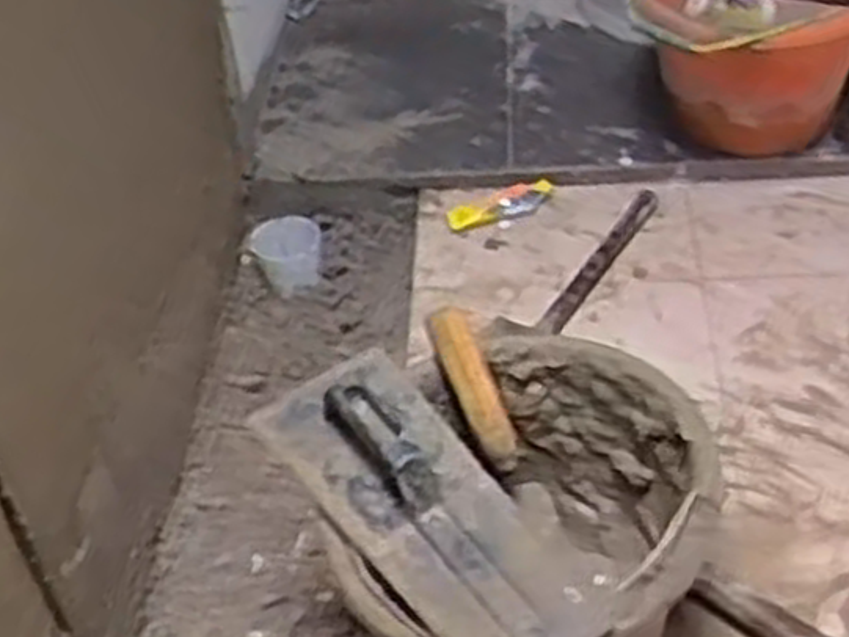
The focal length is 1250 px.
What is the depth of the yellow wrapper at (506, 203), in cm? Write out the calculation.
Edge pixels: (446, 225), (554, 189)
Actual span ≈ 12.7 cm
Apparent span = √((554 - 446)² + (225 - 189)²) = 114 px
Distance from the camera = focal length · actual span / apparent span = 1250 · 12.7 / 114 = 139.3 cm
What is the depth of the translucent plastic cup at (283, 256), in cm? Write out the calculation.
Edge pixels: (285, 216), (285, 298)
Actual span ≈ 9.2 cm
Apparent span = 298 - 216 = 82 px
Distance from the camera = focal length · actual span / apparent span = 1250 · 9.2 / 82 = 140.2 cm
